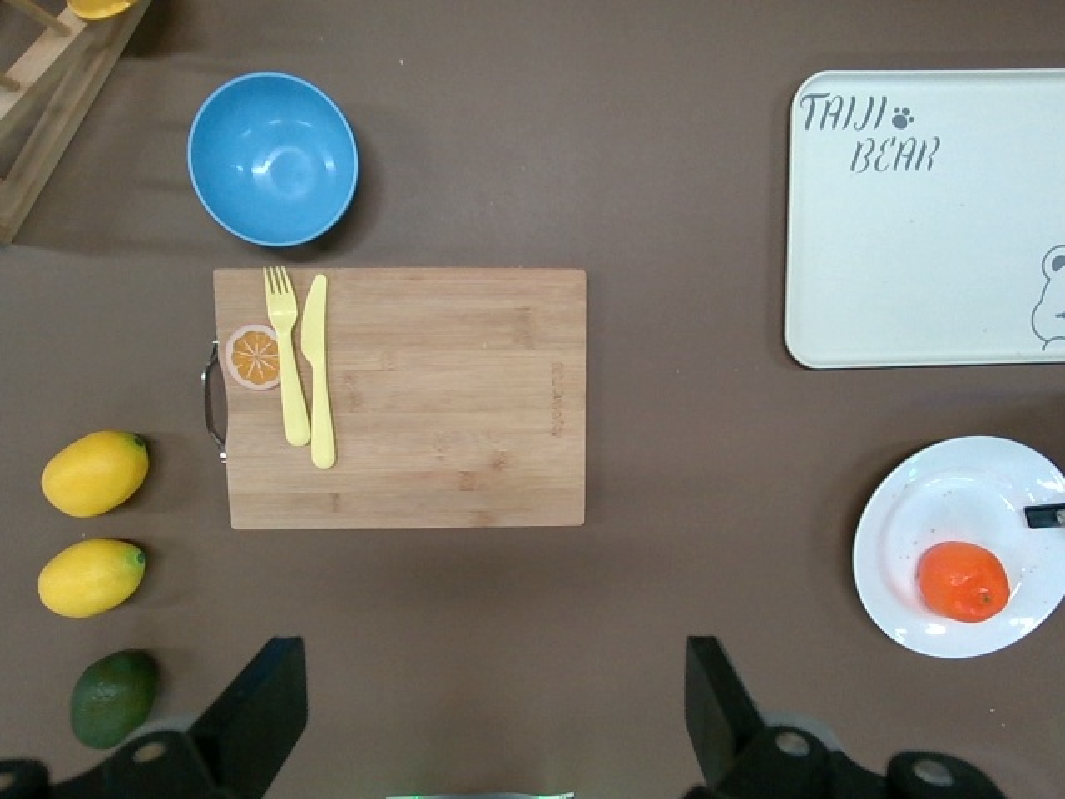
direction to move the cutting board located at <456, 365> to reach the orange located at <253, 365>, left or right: left
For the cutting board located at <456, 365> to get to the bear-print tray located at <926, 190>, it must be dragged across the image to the right.
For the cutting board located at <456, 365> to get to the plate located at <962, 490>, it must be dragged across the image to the right.
